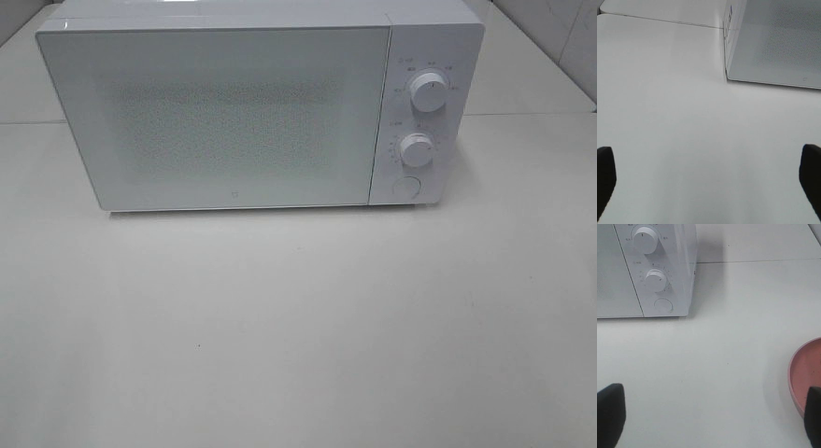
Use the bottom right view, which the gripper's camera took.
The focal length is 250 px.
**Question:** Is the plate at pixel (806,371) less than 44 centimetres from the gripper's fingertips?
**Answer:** Yes

